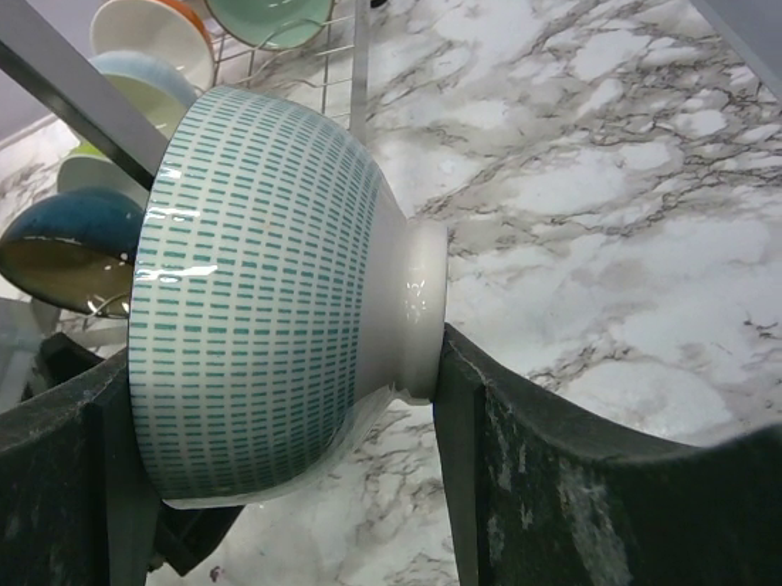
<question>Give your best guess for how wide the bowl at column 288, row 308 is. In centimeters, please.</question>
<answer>About 6.6 centimeters across.</answer>
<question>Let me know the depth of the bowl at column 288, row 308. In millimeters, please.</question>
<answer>It's roughly 107 millimeters from the lens.</answer>
